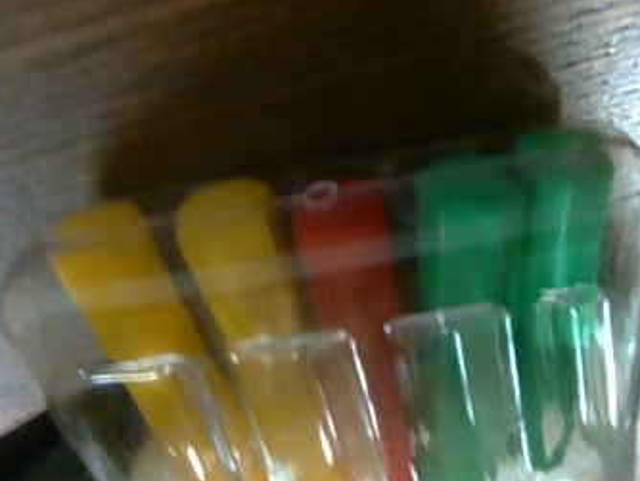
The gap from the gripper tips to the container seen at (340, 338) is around 1.4 in.
